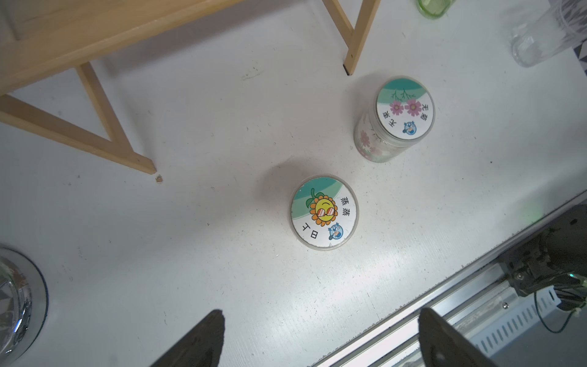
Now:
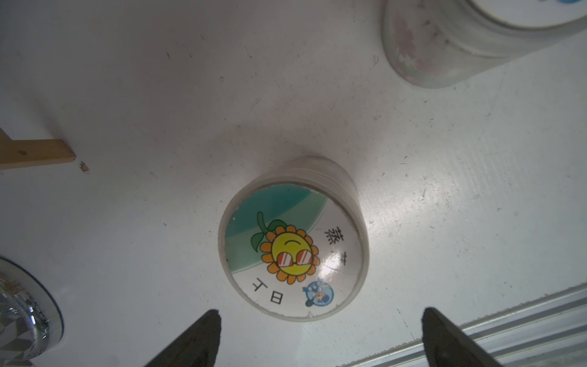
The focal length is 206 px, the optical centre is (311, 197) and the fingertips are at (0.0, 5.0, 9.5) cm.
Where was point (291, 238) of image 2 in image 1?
[325, 201]
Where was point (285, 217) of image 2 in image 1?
[324, 191]
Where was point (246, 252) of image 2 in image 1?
[302, 208]
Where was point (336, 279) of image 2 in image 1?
[344, 223]
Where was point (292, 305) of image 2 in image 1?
[321, 239]
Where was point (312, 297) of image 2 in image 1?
[332, 234]
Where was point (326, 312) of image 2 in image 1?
[339, 242]
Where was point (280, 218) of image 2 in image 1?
[321, 191]
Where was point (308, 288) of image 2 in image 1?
[330, 228]
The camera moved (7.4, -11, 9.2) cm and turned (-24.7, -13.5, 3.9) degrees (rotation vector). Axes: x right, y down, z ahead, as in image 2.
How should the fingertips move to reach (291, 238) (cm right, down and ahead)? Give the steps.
In image 1: (325, 201)
Lens distortion: small
Corrected for the turn = (325, 201) rotated by (24.7, 13.5, -3.9) degrees = (377, 101)
Shift in y = 101 - 238 = -137 px
Pixels from centre = 101 - 197 = -96 px
Depth = (focal length * move down - pixels from centre * move ahead) / shift = (206 * (-11) - (-96) * 9.2) / (-137) = (-2266 - (-883.2)) / (-137) = -1382.8 / (-137) = 10.1 cm
Right of the camera = (x - centre x) * depth / focal length = (291 - 311) * 10.1 / 206 = -1.0 cm
Down from the camera = (y - centre y) * depth / focal length = (238 - 197) * 10.1 / 206 = 2.0 cm
From the fingertips = (right, down, depth) - fingertips = (-1.0, 2.0, 10.1) - (0.0, 5.0, 9.5) = (-1.0, -3.0, 0.6) cm
Would the fingertips close on that exact spot? no
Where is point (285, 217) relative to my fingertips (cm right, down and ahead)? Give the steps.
In image 1: (324, 191)
Lens distortion: small
Corrected for the turn = (324, 191) rotated by (24.7, 13.5, -3.9) degrees = (376, 89)
Shift in y = 89 - 217 = -128 px
Pixels from centre = 89 - 197 = -108 px
Depth = (focal length * move down - pixels from centre * move ahead) / shift = (206 * (-11) - (-108) * 9.2) / (-128) = (-2266 - (-993.6)) / (-128) = -1272.4 / (-128) = 9.9 cm
Right of the camera = (x - centre x) * depth / focal length = (285 - 311) * 9.9 / 206 = -1.2 cm
Down from the camera = (y - centre y) * depth / focal length = (217 - 197) * 9.9 / 206 = 1.0 cm
From the fingertips = (right, down, depth) - fingertips = (-1.2, 1.0, 9.9) - (0.0, 5.0, 9.5) = (-1.2, -4.0, 0.4) cm
Would the fingertips close on that exact spot? no
